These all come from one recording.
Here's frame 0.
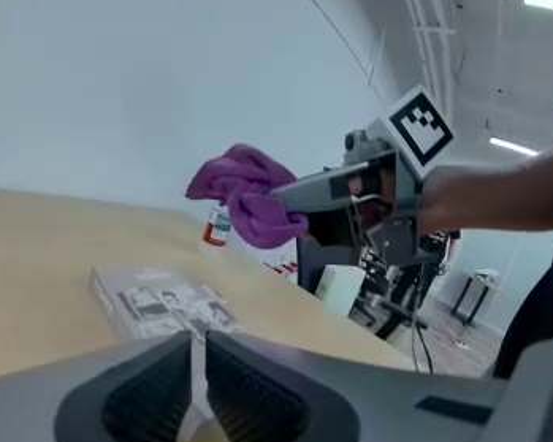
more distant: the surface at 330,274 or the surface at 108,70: The surface at 330,274
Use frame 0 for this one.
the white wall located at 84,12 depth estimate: 0.44 meters
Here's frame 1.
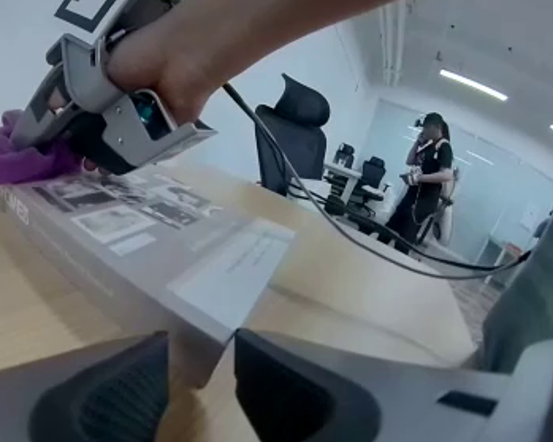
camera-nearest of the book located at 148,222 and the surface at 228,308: The surface at 228,308
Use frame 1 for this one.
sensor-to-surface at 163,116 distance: 0.14 meters
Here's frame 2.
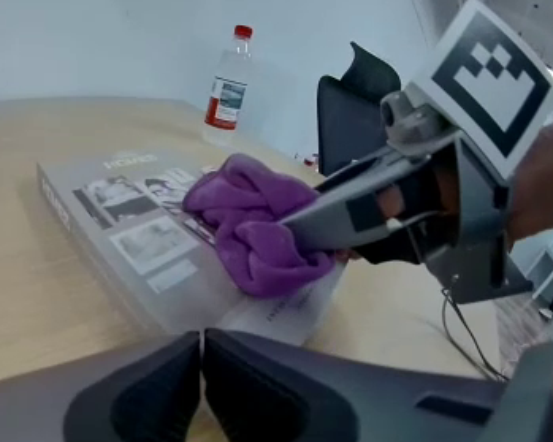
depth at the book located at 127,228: 0.14 meters
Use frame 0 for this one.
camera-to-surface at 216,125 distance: 0.98 meters
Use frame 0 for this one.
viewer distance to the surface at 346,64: 1.53 meters
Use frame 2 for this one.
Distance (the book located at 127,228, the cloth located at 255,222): 0.09 meters
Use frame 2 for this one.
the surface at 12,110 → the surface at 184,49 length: 0.58 meters
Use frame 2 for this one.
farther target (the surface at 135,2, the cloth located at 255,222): The surface at 135,2
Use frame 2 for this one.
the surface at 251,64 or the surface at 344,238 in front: The surface at 344,238
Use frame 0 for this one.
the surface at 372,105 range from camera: 2.01 meters
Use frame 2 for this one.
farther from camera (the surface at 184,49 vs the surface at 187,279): The surface at 184,49
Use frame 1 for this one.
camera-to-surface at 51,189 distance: 0.14 meters
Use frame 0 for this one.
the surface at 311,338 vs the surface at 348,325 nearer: The surface at 311,338
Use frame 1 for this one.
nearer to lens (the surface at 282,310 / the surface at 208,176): The surface at 282,310
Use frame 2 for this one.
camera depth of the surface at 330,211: 0.14 meters
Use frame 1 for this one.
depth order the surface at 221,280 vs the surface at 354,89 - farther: The surface at 354,89
